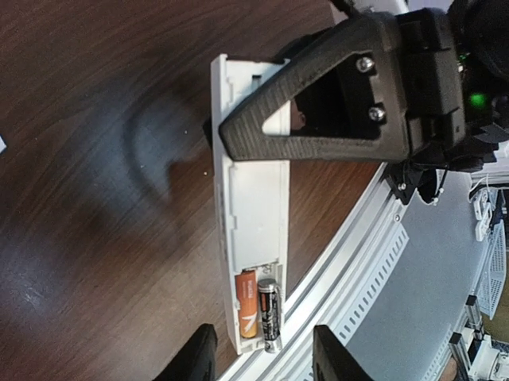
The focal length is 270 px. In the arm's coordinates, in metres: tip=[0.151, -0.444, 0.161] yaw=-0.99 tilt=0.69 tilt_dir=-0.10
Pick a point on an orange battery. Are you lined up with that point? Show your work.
Orange battery: pixel (244, 281)
Where the gripper would land, going straight down: (232, 311)
Error right in the picture ≈ 0.003 m
Error up in the picture ≈ 0.018 m
Picture right, in the arm's axes = (cos(yaw), sin(yaw)) = (cos(-0.99), sin(-0.99)) = (0.549, -0.836)
Picture up, in the arm's axes = (-sin(yaw), cos(yaw)) = (0.836, 0.549)
Move = error right × picture right + error up × picture up = 0.003 × (0.549, -0.836) + 0.018 × (0.836, 0.549) = (0.017, 0.007) m
New position = tip + move = (0.151, -0.444) + (0.017, 0.007) = (0.168, -0.437) m
Distance to move = √(0.017² + 0.007²) = 0.018 m
Lined up (within 0.02 m)? 0.018 < 0.02, so yes
